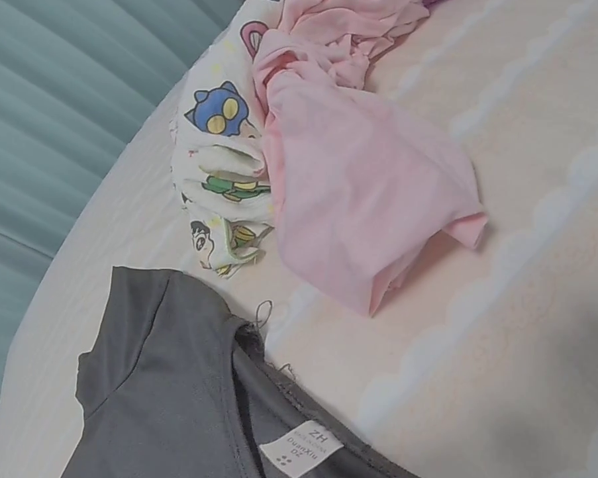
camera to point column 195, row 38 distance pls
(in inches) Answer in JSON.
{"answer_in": 52.4}
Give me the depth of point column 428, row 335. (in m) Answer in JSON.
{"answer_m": 0.137}
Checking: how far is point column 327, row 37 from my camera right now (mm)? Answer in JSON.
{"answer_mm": 273}
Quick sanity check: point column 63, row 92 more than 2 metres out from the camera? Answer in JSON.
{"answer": false}
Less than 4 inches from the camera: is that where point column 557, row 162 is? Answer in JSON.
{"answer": false}
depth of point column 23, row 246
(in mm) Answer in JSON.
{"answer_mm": 1257}
